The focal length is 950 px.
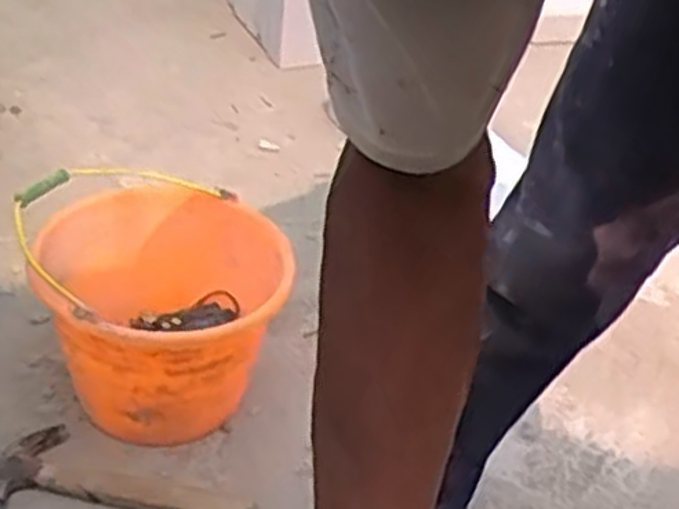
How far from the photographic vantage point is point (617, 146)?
66.3cm

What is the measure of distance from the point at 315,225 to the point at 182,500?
55.8 cm

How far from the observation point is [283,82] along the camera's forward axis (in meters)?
1.758

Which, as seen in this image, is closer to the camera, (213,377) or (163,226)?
(213,377)

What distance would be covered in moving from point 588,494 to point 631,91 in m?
0.622

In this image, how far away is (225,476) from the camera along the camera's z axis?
1.075 meters

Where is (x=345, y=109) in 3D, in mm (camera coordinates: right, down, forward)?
(3, -62, 404)

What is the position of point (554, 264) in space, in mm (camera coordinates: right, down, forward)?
(159, 7, 700)

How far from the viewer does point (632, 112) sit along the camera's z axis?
655 millimetres

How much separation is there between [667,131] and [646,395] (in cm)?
67.8

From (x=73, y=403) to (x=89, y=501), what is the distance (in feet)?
0.467

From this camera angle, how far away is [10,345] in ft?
4.035

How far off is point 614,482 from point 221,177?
0.758 m

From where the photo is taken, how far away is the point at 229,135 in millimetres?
1611

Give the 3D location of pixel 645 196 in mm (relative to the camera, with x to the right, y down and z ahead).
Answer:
(218, -41, 671)

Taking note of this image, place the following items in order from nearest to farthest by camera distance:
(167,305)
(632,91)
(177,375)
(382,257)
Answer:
(382,257) → (632,91) → (177,375) → (167,305)

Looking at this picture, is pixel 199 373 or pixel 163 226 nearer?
pixel 199 373

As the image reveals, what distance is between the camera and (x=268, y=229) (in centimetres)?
113.8

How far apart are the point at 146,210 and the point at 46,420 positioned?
0.895 ft

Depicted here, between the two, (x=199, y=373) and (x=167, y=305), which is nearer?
(x=199, y=373)

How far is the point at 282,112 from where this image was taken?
1.696 meters

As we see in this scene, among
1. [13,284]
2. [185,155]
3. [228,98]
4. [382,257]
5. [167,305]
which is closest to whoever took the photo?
[382,257]

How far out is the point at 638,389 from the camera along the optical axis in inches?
49.48
